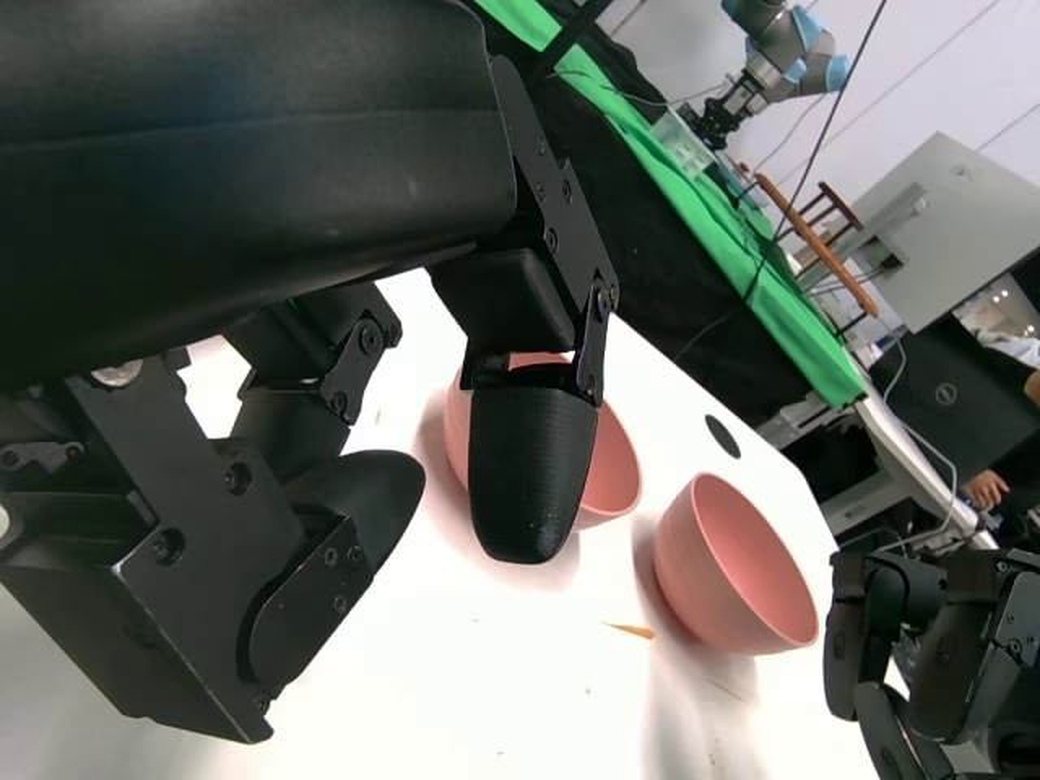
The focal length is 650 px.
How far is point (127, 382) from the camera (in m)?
0.072
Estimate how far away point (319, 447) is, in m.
0.131
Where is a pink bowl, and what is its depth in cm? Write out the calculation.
Location: (720, 589)
Endpoints: (676, 499), (778, 651)
Span in the image = √((778 - 676)² + (651 - 499)²) = 183 px
Actual span ≈ 9.9 cm
Distance = focal length · actual span / span in the image = 650 · 9.9 / 183 = 35.2 cm
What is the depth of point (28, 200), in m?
0.049
